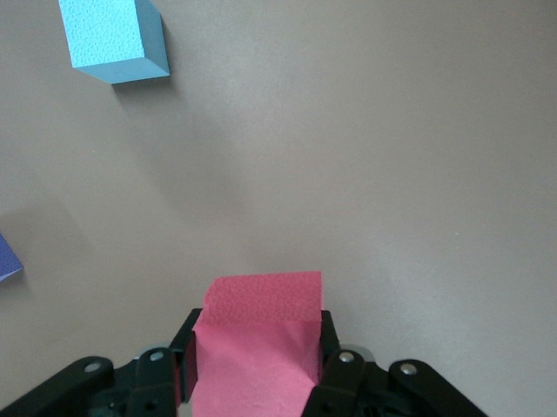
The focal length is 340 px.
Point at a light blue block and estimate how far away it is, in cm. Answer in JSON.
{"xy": [115, 36], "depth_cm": 26.3}
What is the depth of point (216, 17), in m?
0.315
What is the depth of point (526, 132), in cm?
32.6
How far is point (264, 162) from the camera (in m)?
0.334
